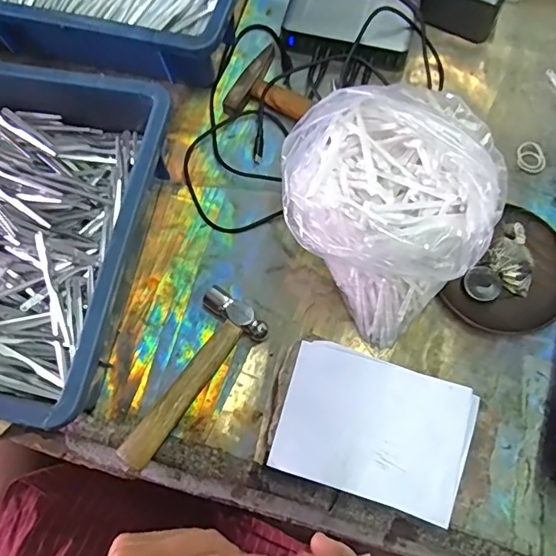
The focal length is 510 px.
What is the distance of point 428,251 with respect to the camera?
33.3 centimetres

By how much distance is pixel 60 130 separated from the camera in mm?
478

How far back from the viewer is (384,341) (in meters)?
0.422

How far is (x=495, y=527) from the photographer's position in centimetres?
38.4

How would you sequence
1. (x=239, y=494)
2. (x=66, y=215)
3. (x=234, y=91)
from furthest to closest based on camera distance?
(x=234, y=91) → (x=66, y=215) → (x=239, y=494)

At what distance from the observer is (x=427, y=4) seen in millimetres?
512

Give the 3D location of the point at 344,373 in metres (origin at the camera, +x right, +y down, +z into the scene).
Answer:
(0.049, 0.071, 0.377)

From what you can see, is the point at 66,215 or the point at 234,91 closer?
the point at 66,215

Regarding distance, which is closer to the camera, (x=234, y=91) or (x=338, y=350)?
(x=338, y=350)

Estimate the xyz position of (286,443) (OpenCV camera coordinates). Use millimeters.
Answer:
(6, 119, 363)

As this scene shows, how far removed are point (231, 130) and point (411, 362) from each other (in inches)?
10.95

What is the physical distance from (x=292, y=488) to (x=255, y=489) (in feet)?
0.094

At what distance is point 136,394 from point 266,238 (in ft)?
0.582

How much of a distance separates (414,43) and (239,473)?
44.0 cm

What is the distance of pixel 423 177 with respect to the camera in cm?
34.5

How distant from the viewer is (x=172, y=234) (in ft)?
1.517

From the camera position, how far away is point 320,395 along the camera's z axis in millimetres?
373

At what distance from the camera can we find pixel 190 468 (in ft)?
1.292

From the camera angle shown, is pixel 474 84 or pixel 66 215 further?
pixel 474 84

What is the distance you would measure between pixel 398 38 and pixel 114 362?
16.10 inches

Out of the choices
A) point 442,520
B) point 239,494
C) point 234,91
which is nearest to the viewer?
point 442,520

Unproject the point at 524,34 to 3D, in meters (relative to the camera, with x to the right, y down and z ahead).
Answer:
(0.254, -0.251, 0.526)

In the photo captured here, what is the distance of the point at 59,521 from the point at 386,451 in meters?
0.318
